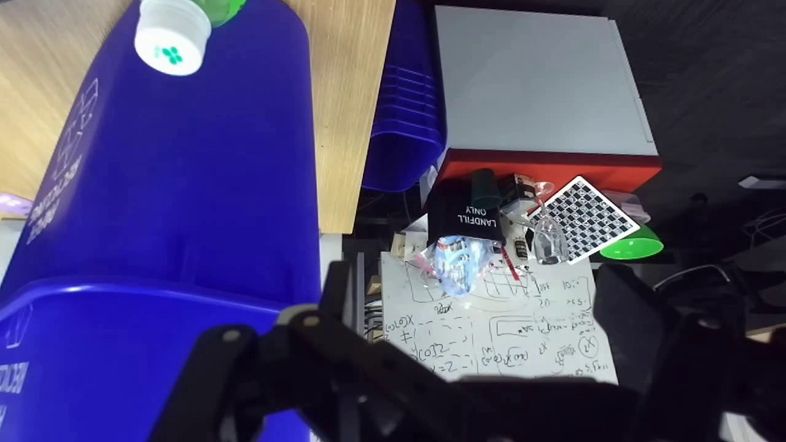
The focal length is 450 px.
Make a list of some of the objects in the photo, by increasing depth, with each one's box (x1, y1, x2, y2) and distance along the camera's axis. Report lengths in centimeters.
green plastic bottle: [134, 0, 246, 76], 20.8 cm
blue recycling bin: [0, 0, 320, 442], 27.1 cm
crumpled plastic wrapper: [416, 236, 499, 297], 97.3 cm
blue recycling bin: [362, 0, 446, 192], 100.8 cm
green bowl: [600, 224, 664, 260], 104.7 cm
clear wine glass: [533, 182, 570, 265], 105.4 cm
clear wine glass: [510, 182, 554, 231], 106.8 cm

